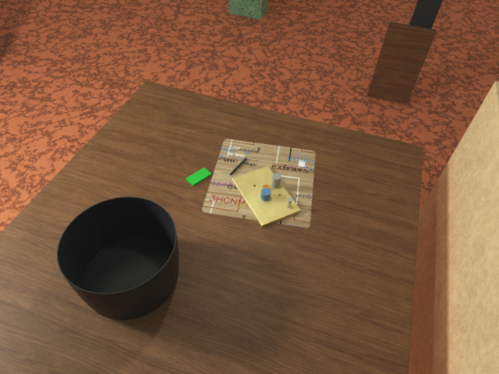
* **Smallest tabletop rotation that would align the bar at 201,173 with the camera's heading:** 45°
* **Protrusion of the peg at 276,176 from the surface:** 3.7 cm
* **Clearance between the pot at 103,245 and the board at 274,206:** 23.0 cm
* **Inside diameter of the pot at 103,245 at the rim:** 23.5 cm
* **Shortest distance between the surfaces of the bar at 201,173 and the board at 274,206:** 6.4 cm
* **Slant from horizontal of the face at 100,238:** 84°
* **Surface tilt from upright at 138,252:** 90°
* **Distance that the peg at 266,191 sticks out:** 2.5 cm
